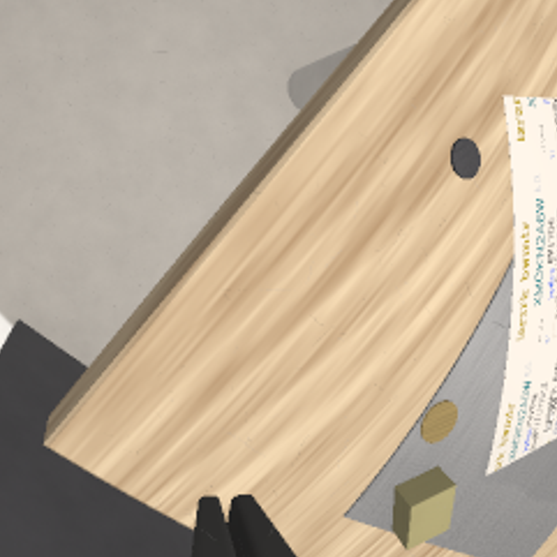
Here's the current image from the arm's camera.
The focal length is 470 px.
The block @ (424,507) appears at a camera distance of 8.5in.
The estimated depth of the coin @ (437,421) from the camera is 8.9in.
Comparing the point at (98,389) and the point at (151,68), the smaller distance from the camera belongs to the point at (98,389).
Looking at the point at (442,183) and the point at (105,206), the one further back is the point at (105,206).
